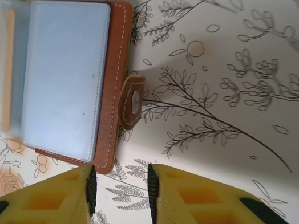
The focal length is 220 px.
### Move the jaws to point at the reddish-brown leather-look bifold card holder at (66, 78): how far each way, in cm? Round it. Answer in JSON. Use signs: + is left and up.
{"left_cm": 3, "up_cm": 2}

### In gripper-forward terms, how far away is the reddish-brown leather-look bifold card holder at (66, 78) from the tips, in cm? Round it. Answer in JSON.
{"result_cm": 6}

